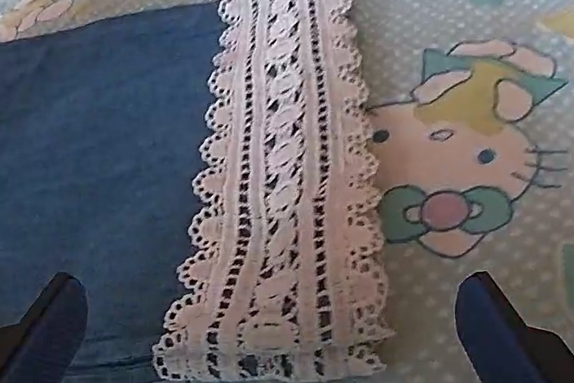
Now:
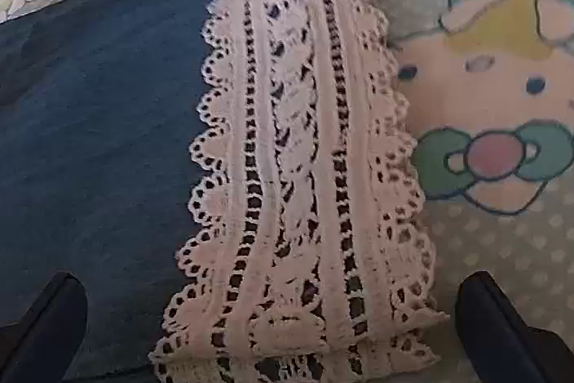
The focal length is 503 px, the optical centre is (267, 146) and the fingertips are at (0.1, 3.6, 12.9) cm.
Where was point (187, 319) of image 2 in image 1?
[185, 321]
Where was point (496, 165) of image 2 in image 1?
[446, 219]
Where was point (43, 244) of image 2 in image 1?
[52, 249]
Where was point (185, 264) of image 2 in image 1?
[184, 277]
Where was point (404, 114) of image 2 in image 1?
[373, 172]
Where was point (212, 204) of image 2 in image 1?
[209, 231]
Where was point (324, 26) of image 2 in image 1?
[315, 90]
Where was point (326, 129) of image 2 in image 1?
[309, 179]
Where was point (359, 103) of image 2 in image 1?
[338, 160]
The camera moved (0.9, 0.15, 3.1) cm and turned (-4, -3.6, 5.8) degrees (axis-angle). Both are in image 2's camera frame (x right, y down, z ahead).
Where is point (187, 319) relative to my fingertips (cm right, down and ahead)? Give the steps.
In image 1: (185, 321)
Lens distortion: small
Without the rotation = (185, 321) rotated by (4, 3.6, -5.8) degrees = (234, 287)
Shift in x = 234 - 187 = 47 px
Pixels from centre = 234 - 267 = -33 px
Depth = (focal length × move right - pixels from centre × move ahead) / shift = (503 × 0.9 - (-33) × 3.1) / 47 = (452.7 - (-102.3)) / 47 = 555 / 47 = 11.8 cm
Right of the camera ≈ -2.0 cm
Down from the camera ≈ 4.3 cm
Offset = (right, down, depth) - fingertips = (-2.0, 4.3, 11.8) - (0.1, 3.6, 12.9) = (-2.1, 0.7, -1.1) cm
Would the fingertips close on that exact spot? maybe
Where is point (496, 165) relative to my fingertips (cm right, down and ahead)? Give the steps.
In image 1: (446, 219)
Lens distortion: too large to triangulate
Estimated depth ≈ 12.7 cm
Right of the camera ≈ 6.3 cm
Down from the camera ≈ 0.5 cm
Offset = (right, down, depth) - fingertips = (6.3, 0.5, 12.7) - (0.1, 3.6, 12.9) = (6.2, -3.1, -0.2) cm
Would the fingertips close on that exact spot? no
